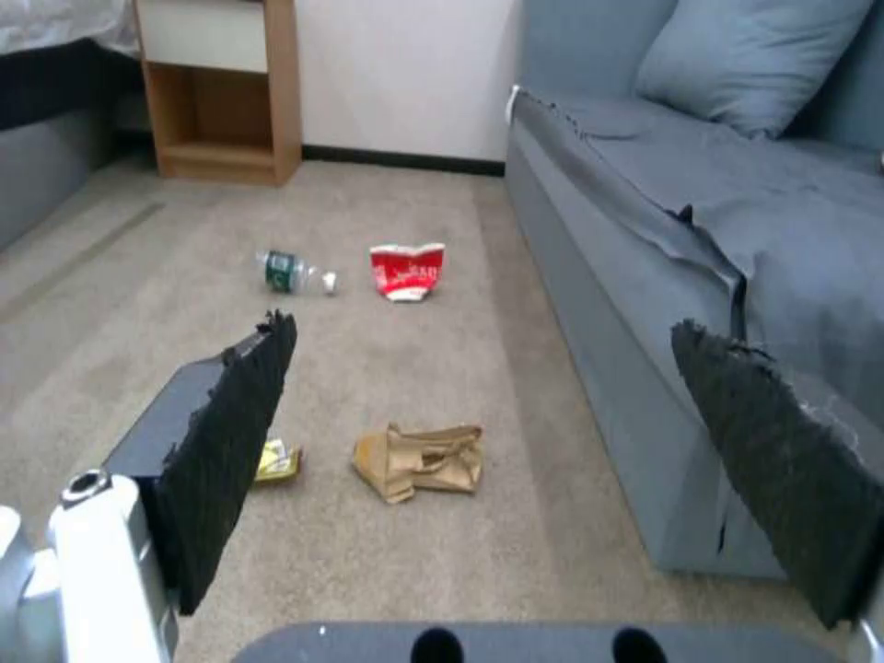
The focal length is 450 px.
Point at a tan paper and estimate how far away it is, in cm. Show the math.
Pixel: (397, 461)
Endpoints: (354, 463), (481, 463)
Size in the image = 481 - 354 = 127 px
Actual size ≈ 17.4 cm
Distance from the camera = focal length · actual size / size in the image = 450 · 17.4 / 127 = 61.7 cm
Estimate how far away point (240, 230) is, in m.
1.230
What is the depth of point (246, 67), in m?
1.382
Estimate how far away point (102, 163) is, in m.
1.509
